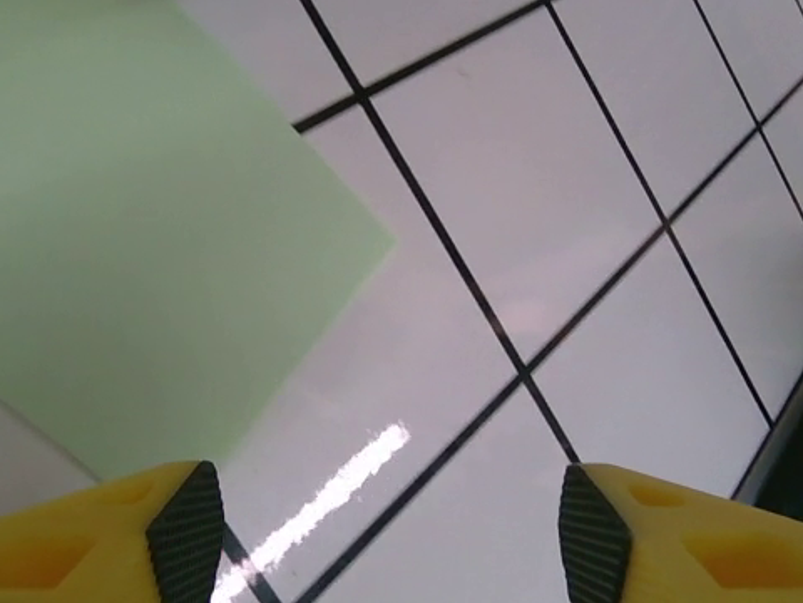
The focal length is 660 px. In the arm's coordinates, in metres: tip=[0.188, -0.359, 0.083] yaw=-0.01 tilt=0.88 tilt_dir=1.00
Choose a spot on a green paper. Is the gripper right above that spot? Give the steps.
Green paper: pixel (89, 210)
Going straight down, the gripper lands at: (215, 463)
Gap right in the image: about -0.034 m
Gap up in the image: about 0.057 m
Image right, in the arm's axes = (cos(yaw), sin(yaw)) = (cos(-0.01), sin(-0.01)) = (1.000, -0.010)
Image up, in the arm's axes = (-sin(yaw), cos(yaw)) = (0.010, 1.000)
Move = gap right * image right + gap up * image up = -0.034 * (1.000, -0.010) + 0.057 * (0.010, 1.000) = (-0.033, 0.057) m
New position = tip + move = (0.188, -0.359) + (-0.033, 0.057) = (0.155, -0.302) m
Length of the move = sqrt((-0.033)^2 + 0.057^2) = 0.066 m
Lined up (within 0.02 m)? 0.066 >= 0.02, so no
